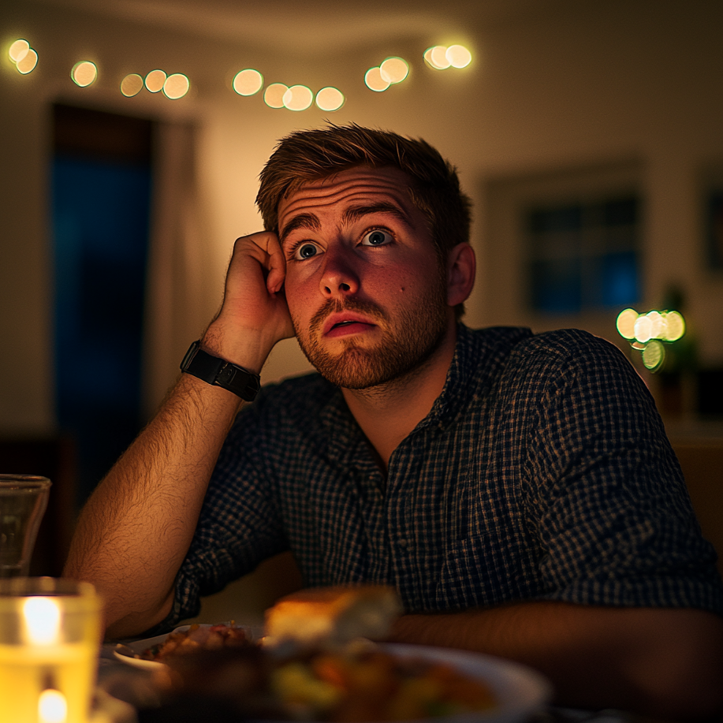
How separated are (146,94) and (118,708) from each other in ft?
16.4

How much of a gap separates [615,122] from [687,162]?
449mm

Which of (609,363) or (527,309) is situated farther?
(527,309)

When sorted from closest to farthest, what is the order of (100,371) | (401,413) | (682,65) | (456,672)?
(456,672)
(401,413)
(682,65)
(100,371)

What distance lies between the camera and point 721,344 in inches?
159

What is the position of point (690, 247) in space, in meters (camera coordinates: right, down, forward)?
(1.50, -0.52, 4.14)

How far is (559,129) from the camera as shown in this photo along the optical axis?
4659mm

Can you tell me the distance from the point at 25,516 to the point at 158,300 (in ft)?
15.0

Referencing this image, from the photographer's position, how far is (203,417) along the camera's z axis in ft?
4.61

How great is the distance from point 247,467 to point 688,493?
70cm

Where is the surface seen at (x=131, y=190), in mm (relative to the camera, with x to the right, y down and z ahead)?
(-1368, -1016, 5382)

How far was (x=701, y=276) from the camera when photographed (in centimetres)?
411

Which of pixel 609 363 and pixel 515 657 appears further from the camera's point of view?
pixel 609 363

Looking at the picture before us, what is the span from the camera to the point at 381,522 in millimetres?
1399

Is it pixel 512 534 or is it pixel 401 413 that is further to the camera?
pixel 401 413

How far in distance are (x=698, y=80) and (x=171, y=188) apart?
296 cm

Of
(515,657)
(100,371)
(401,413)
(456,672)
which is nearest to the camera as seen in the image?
(456,672)

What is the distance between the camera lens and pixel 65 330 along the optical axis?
17.0 ft

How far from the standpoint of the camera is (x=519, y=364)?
1329 mm

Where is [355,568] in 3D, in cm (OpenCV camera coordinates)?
(-1, 32, 141)

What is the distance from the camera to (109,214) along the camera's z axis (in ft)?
17.4

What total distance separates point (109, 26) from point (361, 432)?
4298mm

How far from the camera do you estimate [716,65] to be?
13.4 ft
